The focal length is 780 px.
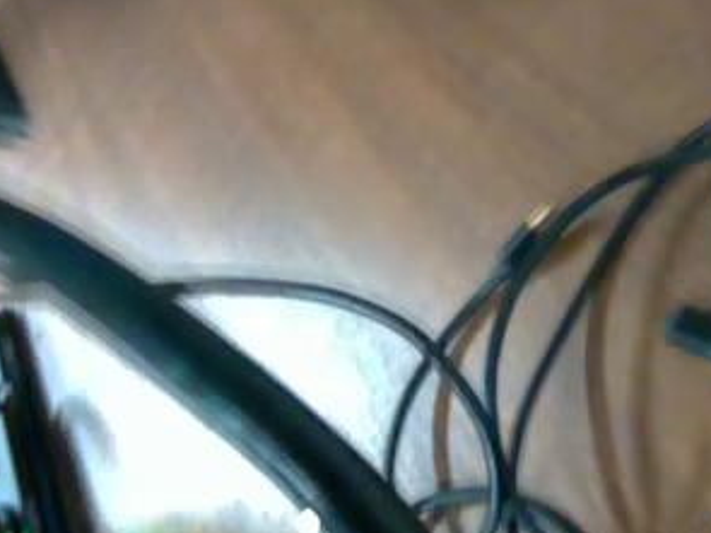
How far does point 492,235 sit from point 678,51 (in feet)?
0.368

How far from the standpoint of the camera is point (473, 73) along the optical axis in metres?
0.396

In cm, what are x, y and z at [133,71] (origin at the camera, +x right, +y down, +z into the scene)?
(-15.6, -14.1, 62.1)

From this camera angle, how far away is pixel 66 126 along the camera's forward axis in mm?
658

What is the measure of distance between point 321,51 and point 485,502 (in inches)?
11.50

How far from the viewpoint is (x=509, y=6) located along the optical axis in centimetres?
39.7

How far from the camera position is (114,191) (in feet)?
1.891

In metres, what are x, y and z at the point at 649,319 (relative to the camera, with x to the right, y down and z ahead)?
(0.113, 0.020, 0.286)

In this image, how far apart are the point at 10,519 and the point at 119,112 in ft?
0.964

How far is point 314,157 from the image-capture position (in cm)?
45.1

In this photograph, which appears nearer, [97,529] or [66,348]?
[97,529]

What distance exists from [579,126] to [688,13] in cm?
6.7

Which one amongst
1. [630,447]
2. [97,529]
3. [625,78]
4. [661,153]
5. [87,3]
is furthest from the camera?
[87,3]

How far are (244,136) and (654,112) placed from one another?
0.264 m

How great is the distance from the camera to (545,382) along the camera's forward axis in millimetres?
306

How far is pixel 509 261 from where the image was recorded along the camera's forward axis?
337mm

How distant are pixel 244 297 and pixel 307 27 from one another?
0.572 ft

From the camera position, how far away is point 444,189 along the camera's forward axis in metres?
0.380

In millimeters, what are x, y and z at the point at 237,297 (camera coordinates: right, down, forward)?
(-62, 18, 450)

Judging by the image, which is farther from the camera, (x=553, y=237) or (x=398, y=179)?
(x=398, y=179)

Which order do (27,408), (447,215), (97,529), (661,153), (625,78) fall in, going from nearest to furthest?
(661,153)
(625,78)
(447,215)
(97,529)
(27,408)

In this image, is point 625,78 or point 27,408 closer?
point 625,78

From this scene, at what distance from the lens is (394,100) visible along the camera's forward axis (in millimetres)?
427
